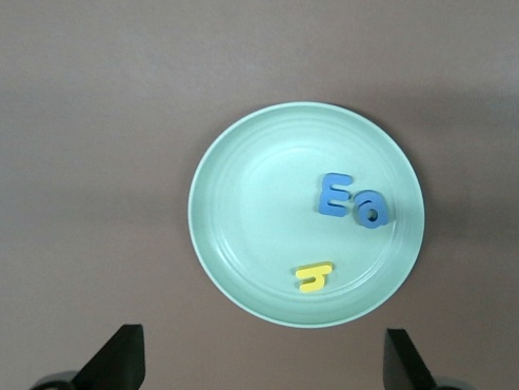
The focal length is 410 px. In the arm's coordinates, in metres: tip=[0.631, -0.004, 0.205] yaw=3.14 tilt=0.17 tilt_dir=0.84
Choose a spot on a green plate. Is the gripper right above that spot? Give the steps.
Green plate: at (226, 253)
Where the gripper would land: (305, 214)
Offset right in the picture ≈ -0.073 m
Offset up in the picture ≈ -0.038 m
Picture right, in the arm's axes = (cos(yaw), sin(yaw)) = (cos(3.14), sin(3.14)) = (-1.000, 0.002)
Picture up, in the arm's axes = (-sin(yaw), cos(yaw)) = (-0.002, -1.000)
Move = offset right × picture right + offset up × picture up = -0.073 × (-1.000, 0.002) + (-0.038) × (-0.002, -1.000) = (0.073, 0.038) m
New position = tip + move = (0.631, -0.004) + (0.073, 0.038) = (0.704, 0.034) m
Length of the move = √(0.073² + 0.038²) = 0.082 m
Lined up (within 0.02 m)? 0.082 ≥ 0.02, so no
